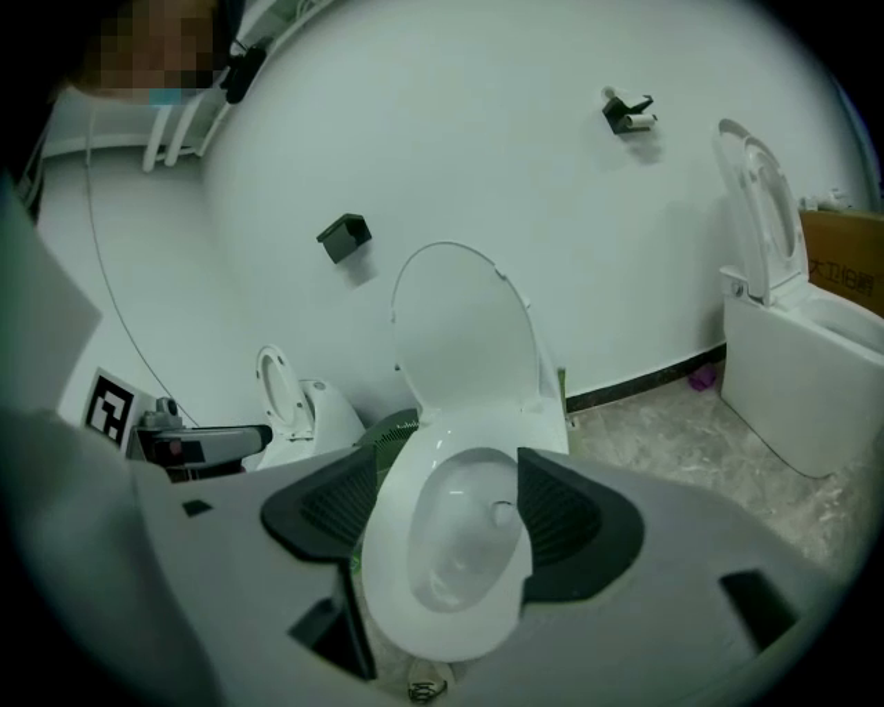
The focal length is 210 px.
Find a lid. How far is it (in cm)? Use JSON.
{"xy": [462, 325], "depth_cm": 47.8}
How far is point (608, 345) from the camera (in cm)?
67.2
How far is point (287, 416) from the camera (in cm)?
76.9
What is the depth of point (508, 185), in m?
0.55
